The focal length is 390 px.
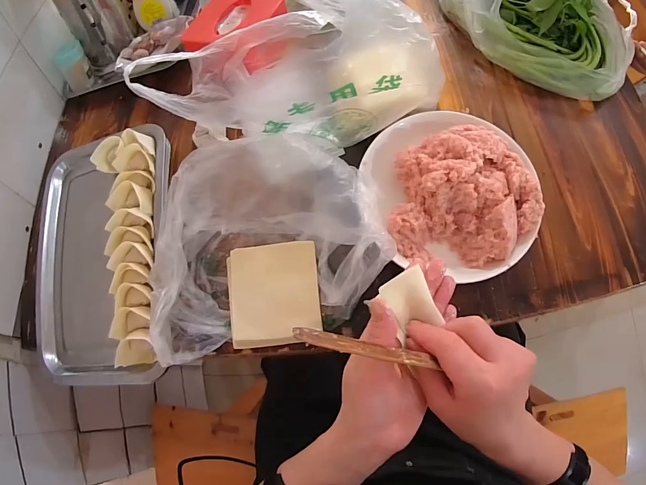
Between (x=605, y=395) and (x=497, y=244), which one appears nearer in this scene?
(x=497, y=244)

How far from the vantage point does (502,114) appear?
439 mm

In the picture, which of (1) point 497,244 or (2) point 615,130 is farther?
(2) point 615,130

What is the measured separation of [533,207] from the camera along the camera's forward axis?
345 mm

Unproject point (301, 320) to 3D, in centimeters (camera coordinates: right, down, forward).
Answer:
(-2.2, 7.6, 37.5)

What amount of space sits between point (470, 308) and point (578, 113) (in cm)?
33.2

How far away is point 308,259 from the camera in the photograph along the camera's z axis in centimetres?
39.4

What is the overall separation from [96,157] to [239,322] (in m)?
0.28

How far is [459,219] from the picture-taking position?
1.229ft

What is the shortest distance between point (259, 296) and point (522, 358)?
0.828 ft

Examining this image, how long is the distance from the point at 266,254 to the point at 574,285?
33.9cm

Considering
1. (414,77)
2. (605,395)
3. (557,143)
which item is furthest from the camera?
(605,395)

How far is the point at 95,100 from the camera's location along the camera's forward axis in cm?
53.1

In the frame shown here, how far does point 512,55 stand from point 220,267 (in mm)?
454

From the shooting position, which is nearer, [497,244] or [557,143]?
[497,244]

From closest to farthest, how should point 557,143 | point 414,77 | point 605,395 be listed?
point 414,77 → point 557,143 → point 605,395

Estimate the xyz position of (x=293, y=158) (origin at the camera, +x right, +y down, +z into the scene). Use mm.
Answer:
(-30, -80, 367)

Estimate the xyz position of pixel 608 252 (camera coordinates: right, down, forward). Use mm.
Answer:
(334, 20, 366)

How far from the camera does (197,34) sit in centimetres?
45.2

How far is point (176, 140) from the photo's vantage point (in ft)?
1.56

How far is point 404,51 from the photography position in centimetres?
30.1

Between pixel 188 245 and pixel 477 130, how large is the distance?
0.34 metres

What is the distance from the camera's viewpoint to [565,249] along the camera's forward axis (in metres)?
0.38
